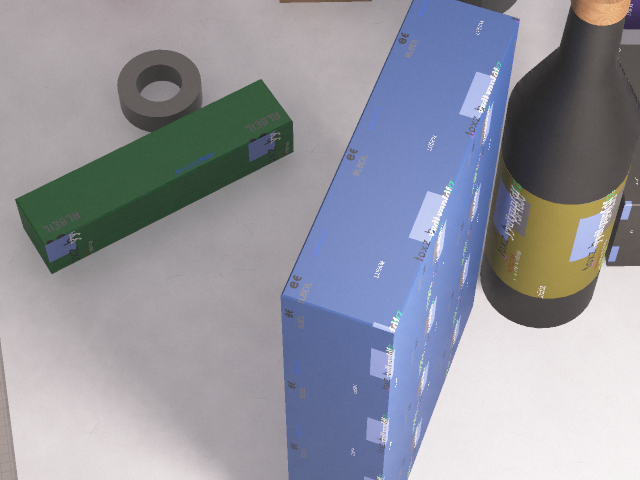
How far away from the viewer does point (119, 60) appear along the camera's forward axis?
1.18m

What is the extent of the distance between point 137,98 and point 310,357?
1.344 feet

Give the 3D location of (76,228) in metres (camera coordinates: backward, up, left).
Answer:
(-1.062, 0.007, 0.157)

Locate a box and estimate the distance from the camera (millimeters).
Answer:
(155, 175), 1083 millimeters

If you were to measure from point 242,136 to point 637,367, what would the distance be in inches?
11.82

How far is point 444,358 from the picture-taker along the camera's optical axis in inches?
39.20

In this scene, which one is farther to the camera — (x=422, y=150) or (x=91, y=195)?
(x=91, y=195)

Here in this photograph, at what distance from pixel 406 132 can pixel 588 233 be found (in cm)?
22.7

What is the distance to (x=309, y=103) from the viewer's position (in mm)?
1160

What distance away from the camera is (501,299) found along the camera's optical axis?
3.468 feet

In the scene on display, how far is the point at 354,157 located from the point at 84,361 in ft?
1.13

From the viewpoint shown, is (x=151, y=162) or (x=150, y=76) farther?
(x=150, y=76)

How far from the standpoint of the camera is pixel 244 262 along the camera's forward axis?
1093 mm

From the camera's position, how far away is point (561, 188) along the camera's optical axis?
92.5cm

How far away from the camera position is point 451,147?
0.78 meters

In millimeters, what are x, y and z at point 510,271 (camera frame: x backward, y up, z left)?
(-1023, -20, -119)

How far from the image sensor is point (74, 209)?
1070 mm

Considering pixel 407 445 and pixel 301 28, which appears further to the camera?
pixel 301 28
